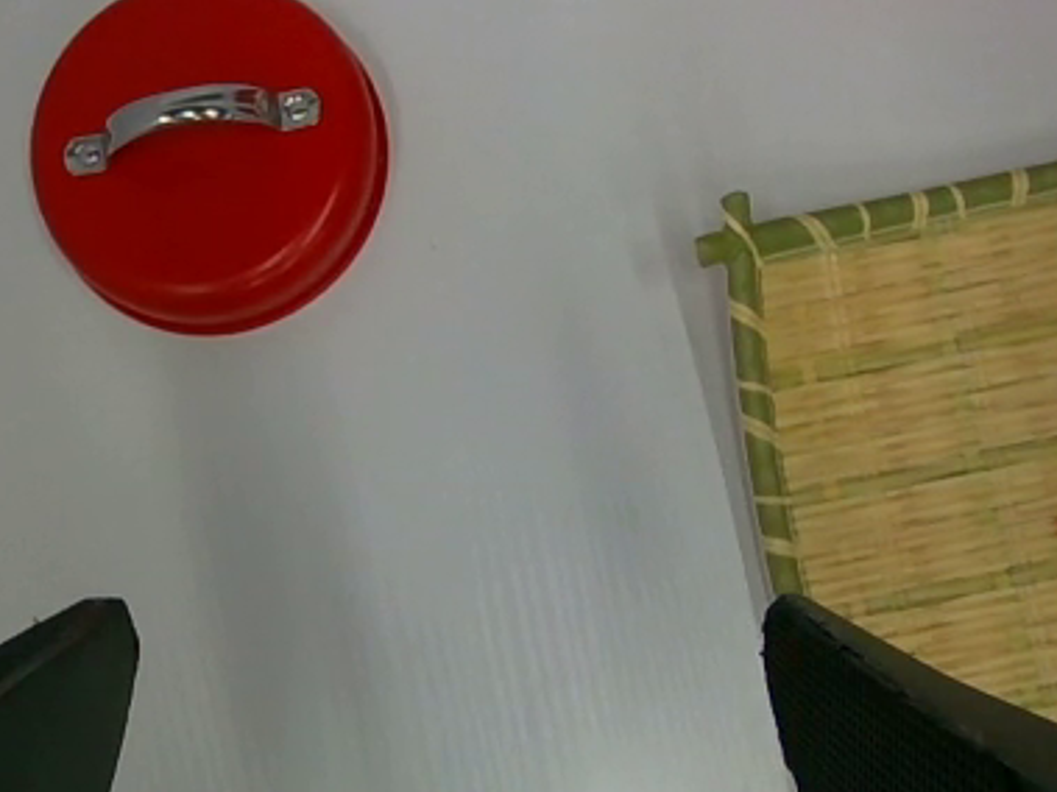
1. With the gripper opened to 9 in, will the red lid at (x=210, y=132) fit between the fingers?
Yes.
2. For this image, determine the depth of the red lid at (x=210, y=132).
31.8 cm.
